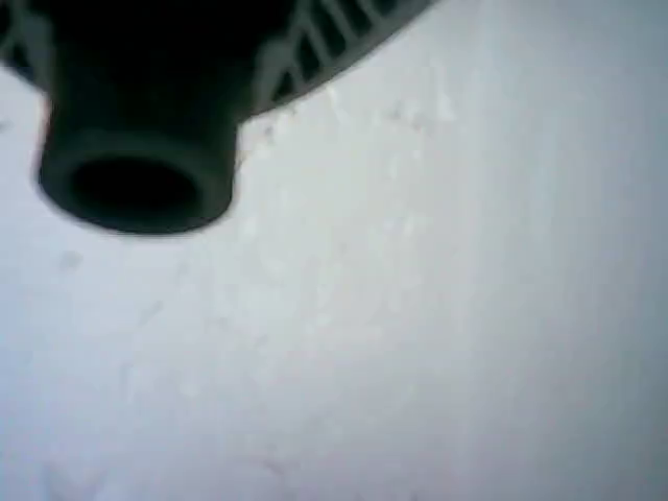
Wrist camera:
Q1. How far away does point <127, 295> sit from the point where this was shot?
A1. 23.5 centimetres

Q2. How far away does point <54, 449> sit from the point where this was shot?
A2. 24.8 centimetres

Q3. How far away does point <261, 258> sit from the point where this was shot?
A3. 23.4 centimetres

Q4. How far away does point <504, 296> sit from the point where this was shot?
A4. 24.2 centimetres

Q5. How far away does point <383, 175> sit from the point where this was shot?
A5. 22.8 centimetres

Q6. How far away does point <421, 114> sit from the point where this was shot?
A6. 22.3 centimetres

